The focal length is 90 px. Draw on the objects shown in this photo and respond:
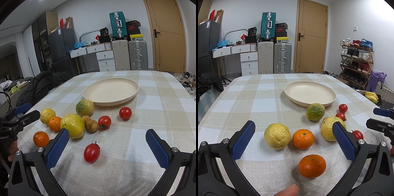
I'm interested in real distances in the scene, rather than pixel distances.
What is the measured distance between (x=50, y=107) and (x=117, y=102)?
0.270m

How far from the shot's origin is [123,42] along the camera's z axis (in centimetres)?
149.9

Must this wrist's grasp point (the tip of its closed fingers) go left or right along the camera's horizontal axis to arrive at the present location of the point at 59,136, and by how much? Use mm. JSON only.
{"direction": "left", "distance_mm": 57}

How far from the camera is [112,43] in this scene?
1586mm

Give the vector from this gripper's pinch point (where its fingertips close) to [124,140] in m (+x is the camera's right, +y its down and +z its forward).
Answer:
(0.034, 0.035, 0.031)

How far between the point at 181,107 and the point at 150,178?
21.8cm

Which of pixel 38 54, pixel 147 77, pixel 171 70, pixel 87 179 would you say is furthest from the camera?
pixel 38 54

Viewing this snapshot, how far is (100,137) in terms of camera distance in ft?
0.574

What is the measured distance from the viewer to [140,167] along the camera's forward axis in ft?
0.333

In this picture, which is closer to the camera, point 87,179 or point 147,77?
point 87,179

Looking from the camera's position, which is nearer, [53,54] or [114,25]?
[114,25]

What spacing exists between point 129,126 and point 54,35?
268.0cm

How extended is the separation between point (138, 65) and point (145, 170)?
1831 millimetres

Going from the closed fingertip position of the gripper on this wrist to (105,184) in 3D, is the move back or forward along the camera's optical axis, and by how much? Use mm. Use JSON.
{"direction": "back", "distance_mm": 34}

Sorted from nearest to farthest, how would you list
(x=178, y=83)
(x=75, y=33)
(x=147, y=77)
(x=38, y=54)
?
(x=178, y=83) → (x=147, y=77) → (x=75, y=33) → (x=38, y=54)

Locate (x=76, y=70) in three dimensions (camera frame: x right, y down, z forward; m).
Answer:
(-0.597, -0.744, 2.382)

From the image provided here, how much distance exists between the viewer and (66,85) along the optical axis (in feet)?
1.821

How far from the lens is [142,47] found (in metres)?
1.392

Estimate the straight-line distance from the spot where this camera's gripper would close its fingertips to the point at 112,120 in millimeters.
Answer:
89

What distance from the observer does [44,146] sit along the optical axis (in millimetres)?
159

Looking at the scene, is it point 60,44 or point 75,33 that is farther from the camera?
point 75,33

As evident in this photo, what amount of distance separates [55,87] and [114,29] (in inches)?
61.24

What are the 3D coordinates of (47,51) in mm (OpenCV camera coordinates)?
(-1657, -1515, 2364)

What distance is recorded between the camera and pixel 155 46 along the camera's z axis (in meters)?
1.669

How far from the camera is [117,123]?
0.202 meters

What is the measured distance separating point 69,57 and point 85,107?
2.283 meters

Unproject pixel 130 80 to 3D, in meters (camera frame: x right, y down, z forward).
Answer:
(0.126, -0.069, 0.346)
